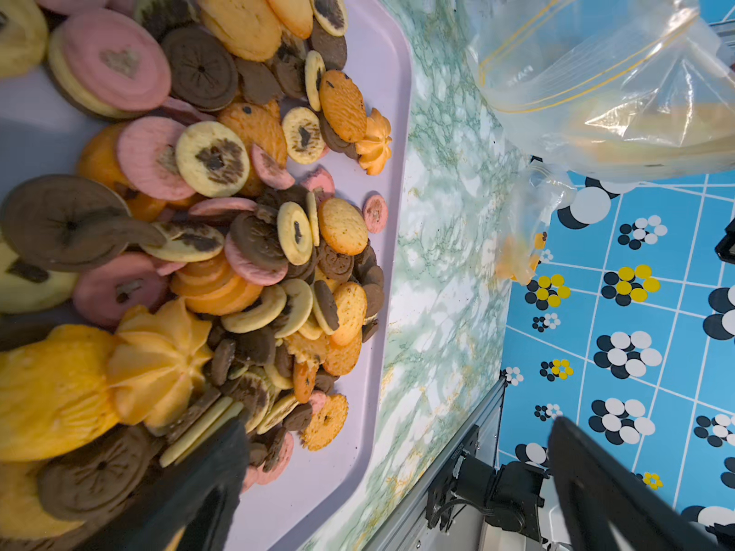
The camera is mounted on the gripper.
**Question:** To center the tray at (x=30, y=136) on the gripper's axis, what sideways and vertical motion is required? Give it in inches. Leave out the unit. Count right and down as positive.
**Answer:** [-5.0, -3.0]

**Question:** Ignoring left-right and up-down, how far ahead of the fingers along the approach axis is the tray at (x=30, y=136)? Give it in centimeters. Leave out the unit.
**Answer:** 5.3

